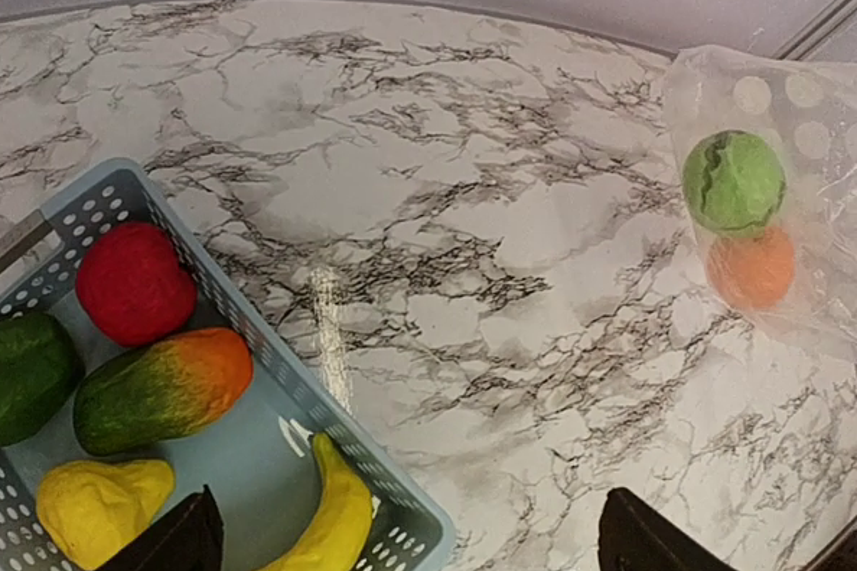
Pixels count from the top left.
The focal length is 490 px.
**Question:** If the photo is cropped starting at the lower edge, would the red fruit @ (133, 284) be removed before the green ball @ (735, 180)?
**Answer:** yes

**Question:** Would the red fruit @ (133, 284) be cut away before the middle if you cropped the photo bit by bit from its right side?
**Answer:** no

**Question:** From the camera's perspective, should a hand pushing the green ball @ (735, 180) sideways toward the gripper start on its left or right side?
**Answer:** right

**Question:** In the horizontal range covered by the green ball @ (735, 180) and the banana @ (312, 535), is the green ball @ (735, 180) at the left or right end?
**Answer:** right

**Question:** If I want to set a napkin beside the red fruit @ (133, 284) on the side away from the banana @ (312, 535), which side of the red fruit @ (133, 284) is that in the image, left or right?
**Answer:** left

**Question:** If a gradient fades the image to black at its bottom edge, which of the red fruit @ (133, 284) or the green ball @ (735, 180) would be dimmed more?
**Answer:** the red fruit

